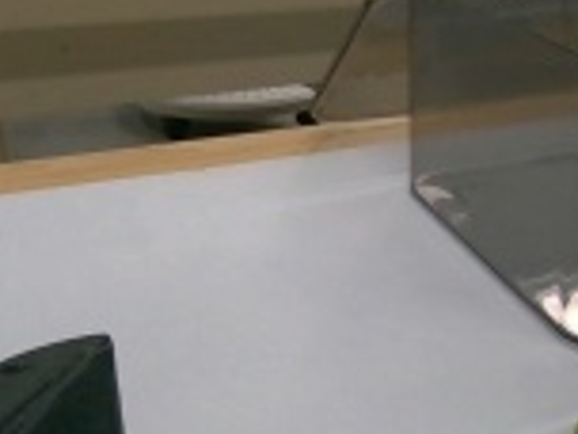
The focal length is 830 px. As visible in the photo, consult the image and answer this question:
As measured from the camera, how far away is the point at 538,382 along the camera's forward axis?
0.258 m

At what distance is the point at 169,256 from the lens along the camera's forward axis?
13.76 inches

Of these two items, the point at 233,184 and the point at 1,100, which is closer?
the point at 233,184

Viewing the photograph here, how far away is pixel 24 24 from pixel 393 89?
1.068 metres

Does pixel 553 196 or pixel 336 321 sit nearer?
pixel 553 196

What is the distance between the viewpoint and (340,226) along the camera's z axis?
36.7 centimetres

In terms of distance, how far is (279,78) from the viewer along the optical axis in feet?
5.026

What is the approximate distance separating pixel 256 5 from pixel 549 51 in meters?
1.252

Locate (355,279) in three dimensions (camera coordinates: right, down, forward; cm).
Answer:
(2.7, 2.5, 32.4)

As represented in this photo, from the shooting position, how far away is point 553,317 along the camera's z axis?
0.919 feet

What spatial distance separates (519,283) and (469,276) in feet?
0.087

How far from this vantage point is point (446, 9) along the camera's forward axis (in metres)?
0.317

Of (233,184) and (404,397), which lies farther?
(233,184)

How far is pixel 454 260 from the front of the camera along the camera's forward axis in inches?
13.11

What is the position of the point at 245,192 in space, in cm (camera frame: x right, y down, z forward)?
(-1.9, -1.1, 40.5)

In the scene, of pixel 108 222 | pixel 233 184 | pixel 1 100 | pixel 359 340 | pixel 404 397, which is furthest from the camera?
pixel 1 100

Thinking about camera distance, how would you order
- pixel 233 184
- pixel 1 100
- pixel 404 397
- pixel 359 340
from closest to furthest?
pixel 404 397 → pixel 359 340 → pixel 233 184 → pixel 1 100

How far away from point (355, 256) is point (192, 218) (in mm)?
81

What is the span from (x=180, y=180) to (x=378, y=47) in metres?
0.117

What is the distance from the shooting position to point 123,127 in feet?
5.391

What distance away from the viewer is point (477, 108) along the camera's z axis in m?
0.308

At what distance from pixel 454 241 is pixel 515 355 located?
8.6 centimetres

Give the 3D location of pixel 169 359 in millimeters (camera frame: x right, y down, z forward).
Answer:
(-39, 48, 282)
